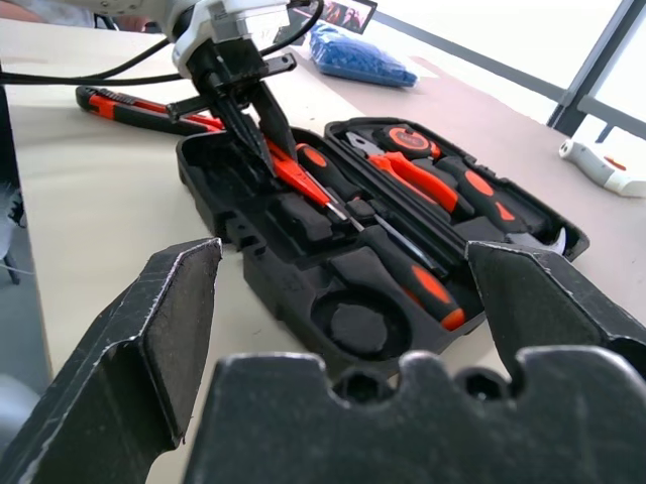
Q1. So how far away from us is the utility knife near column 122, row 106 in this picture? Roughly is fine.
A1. 36 centimetres

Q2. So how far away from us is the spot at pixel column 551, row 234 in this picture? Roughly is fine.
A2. 35 centimetres

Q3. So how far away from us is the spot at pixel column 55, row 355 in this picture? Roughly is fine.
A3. 19 centimetres

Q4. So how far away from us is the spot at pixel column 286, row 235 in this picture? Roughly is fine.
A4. 28 centimetres

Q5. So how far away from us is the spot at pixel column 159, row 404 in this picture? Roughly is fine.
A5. 6 centimetres

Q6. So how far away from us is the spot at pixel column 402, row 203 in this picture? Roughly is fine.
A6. 32 centimetres

